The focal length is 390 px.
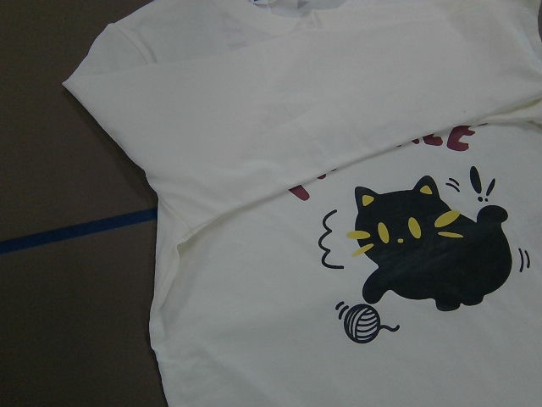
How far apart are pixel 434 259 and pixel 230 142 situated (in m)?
0.208

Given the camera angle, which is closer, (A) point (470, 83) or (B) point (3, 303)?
(B) point (3, 303)

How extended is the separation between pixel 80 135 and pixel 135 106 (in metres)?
0.052

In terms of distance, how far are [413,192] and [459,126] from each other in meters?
0.094

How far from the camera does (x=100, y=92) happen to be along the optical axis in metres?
0.350

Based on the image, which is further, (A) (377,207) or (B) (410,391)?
(A) (377,207)

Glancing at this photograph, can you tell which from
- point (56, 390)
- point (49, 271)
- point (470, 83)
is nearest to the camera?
point (56, 390)

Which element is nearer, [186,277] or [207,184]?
[186,277]

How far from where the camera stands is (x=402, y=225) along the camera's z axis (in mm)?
356

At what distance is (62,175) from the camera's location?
323 millimetres

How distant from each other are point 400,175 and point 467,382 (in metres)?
0.185

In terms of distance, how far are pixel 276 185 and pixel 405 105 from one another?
159 mm

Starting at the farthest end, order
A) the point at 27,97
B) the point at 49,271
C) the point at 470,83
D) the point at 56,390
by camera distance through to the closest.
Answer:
1. the point at 470,83
2. the point at 27,97
3. the point at 49,271
4. the point at 56,390

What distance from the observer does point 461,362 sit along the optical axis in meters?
0.326

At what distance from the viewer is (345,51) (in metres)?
0.406

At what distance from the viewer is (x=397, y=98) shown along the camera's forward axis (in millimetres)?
394

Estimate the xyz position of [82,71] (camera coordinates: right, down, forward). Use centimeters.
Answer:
(-17.0, -12.1, 35.4)

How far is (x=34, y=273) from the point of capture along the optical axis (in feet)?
0.978

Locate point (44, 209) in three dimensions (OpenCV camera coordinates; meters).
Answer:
(-0.181, 0.003, 0.313)

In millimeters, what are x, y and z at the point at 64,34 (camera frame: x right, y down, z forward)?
(-191, -159, 363)

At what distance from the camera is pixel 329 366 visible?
0.309m

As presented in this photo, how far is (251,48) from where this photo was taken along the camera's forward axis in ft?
1.275

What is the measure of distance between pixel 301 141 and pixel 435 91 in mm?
157
